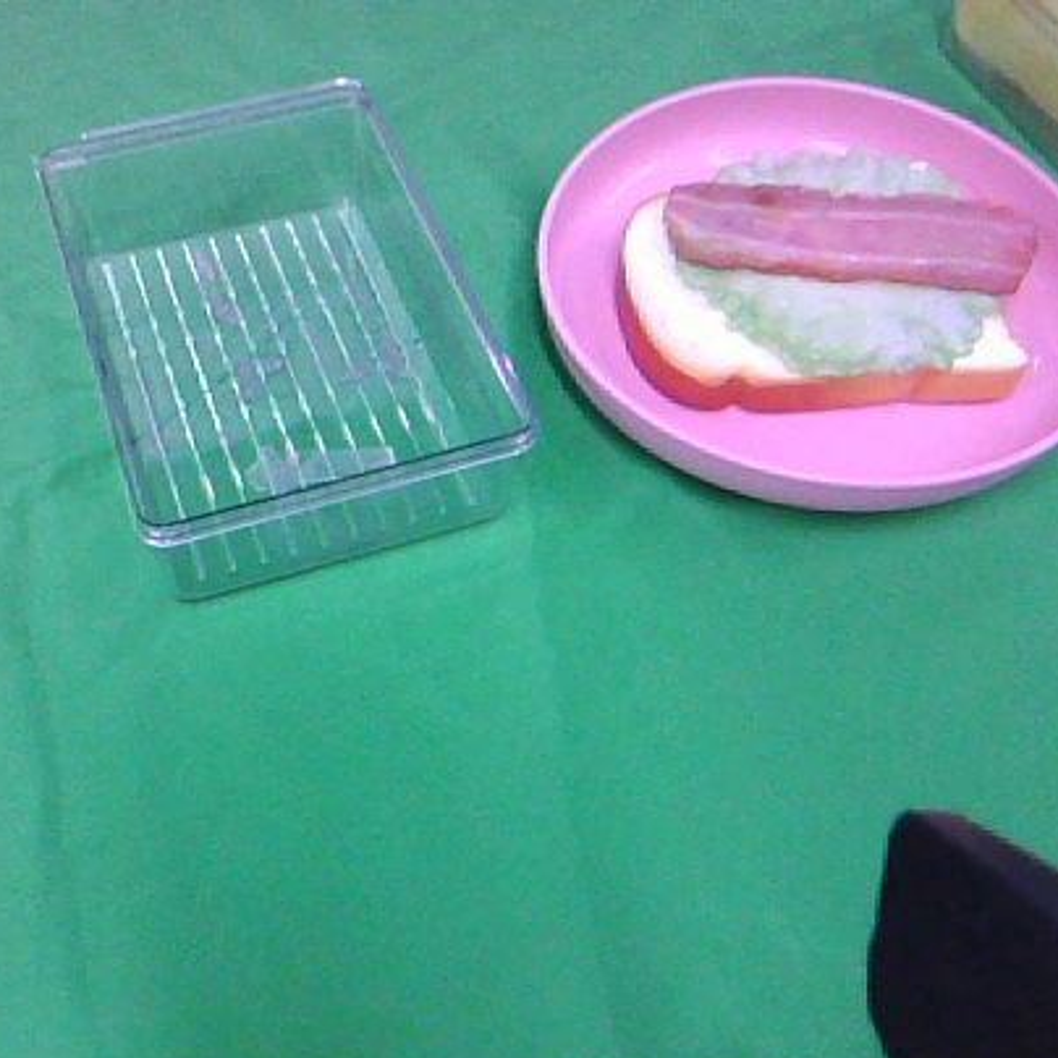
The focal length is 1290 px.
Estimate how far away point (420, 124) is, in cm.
57.7
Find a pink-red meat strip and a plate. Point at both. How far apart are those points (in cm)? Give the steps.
Pink-red meat strip: at (920, 237), depth ≈ 48.6 cm
Plate: at (896, 456), depth ≈ 46.2 cm
Difference in the image plane ≈ 8.6 cm
Depth difference = 48.6 − 46.2 = 2.4 cm
Straight-line distance = √(difference in the image plane² + depth difference²) = √(8.6² + 2.4²) = 8.9 cm
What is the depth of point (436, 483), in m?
0.43
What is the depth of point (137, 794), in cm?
40.1
